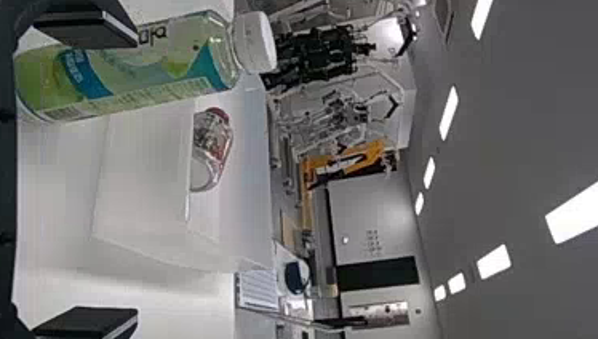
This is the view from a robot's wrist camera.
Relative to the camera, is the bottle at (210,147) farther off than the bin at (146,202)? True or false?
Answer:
true
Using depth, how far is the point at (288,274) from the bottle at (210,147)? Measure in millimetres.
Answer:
1089 millimetres
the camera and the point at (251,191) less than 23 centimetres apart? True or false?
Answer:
false
